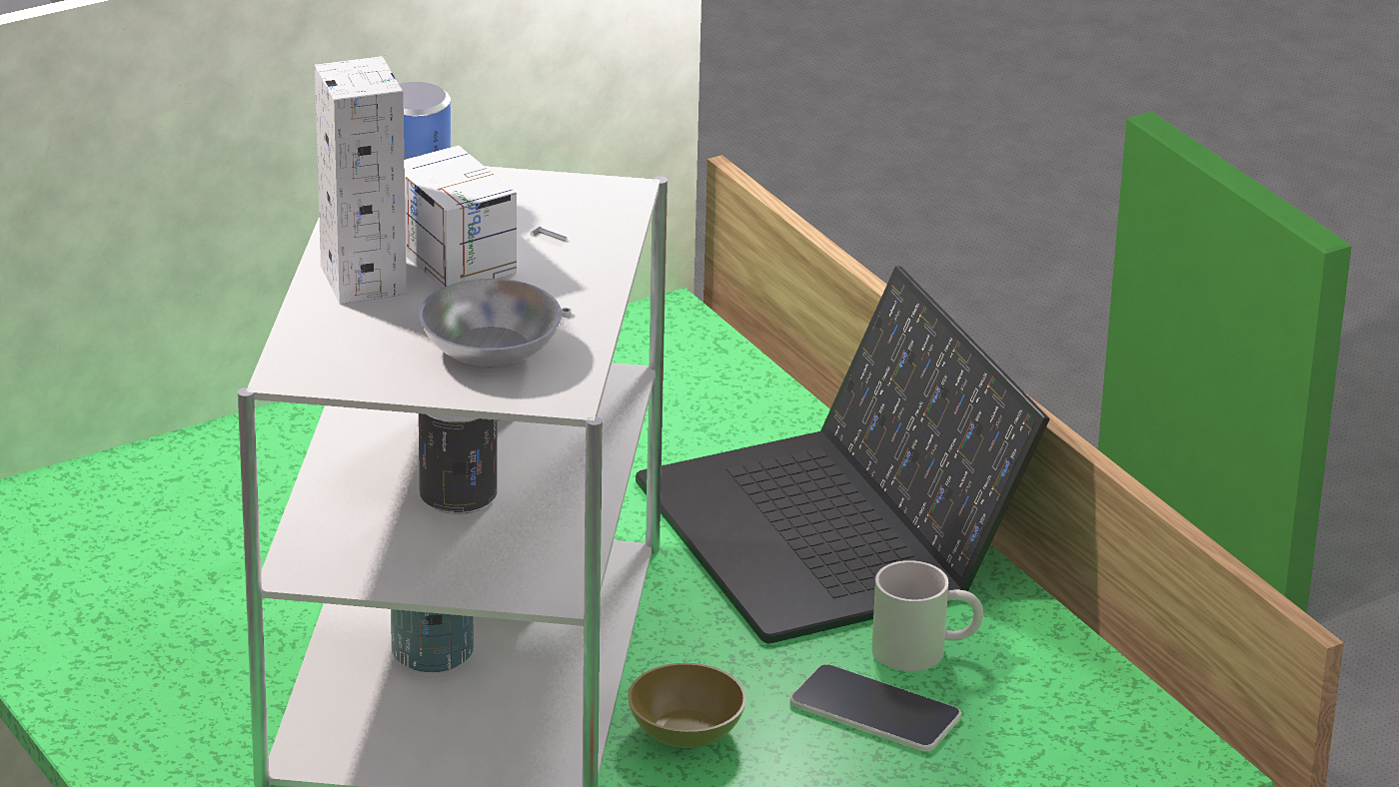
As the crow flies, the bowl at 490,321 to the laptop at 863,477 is 0.71 m.
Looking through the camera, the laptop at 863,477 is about 4.31 m away.
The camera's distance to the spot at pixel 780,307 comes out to 4.57 m.
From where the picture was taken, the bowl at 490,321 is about 3.72 m away.
